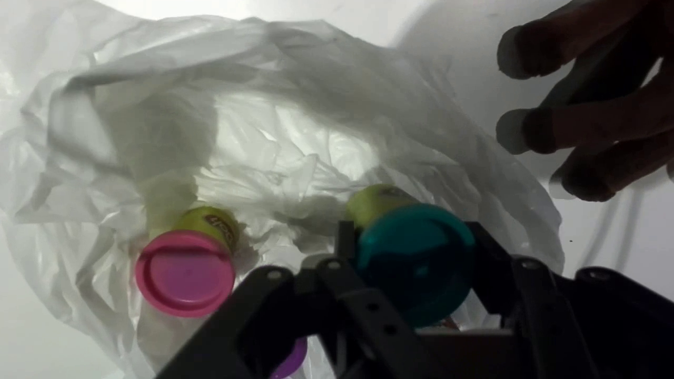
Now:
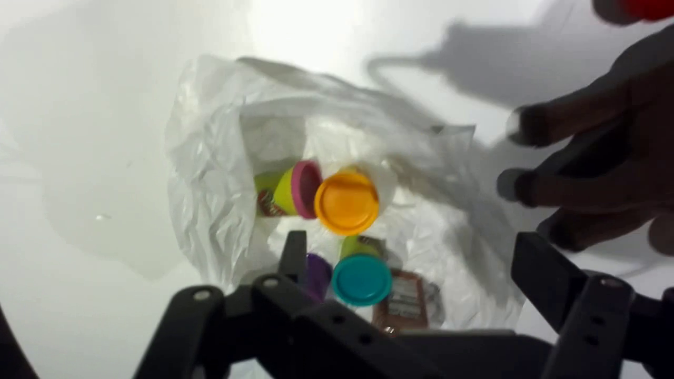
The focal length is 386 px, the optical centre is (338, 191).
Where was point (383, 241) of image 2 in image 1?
hidden
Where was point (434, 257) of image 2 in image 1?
hidden
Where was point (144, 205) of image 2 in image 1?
out of view
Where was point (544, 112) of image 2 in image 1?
[554, 21]
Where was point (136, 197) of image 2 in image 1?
out of view
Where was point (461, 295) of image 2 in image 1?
hidden
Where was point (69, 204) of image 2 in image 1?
out of view
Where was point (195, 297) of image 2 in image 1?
on the gripper
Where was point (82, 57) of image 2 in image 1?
out of view
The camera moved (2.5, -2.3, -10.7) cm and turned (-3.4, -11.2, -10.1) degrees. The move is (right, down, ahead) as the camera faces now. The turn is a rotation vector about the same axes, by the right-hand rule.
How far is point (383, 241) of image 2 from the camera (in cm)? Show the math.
Same point in image 1: hidden, so can't triangulate
Depth by eye ≈ 36.4 cm
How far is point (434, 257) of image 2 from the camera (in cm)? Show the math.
Same point in image 1: hidden, so can't triangulate
Depth by eye ≈ 36.4 cm
